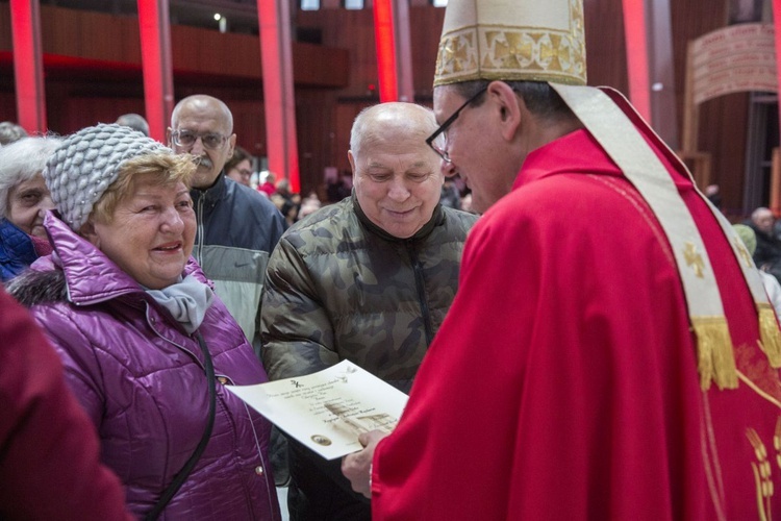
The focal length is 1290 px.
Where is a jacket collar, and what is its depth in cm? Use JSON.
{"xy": [93, 266], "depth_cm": 257.1}
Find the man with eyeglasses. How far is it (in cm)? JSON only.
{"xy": [226, 209], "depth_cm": 392.4}
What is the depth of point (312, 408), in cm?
255.0
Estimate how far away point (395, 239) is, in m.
3.040
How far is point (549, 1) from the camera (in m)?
2.432
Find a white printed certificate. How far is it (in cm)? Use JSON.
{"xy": [328, 406], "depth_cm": 256.7}
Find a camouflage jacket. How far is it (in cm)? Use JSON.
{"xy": [359, 292], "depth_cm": 295.6}
